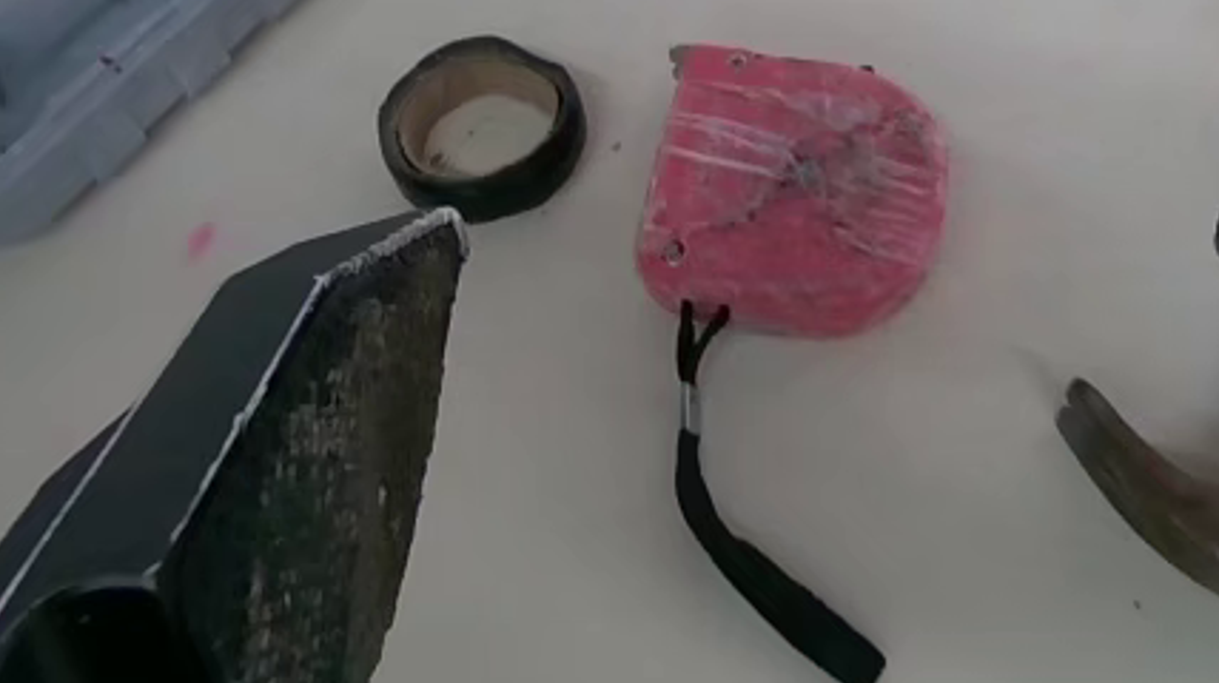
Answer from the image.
Grasp planning: width of the black tape roll? No need to be exact. Tell me briefly.
=> 42mm wide.
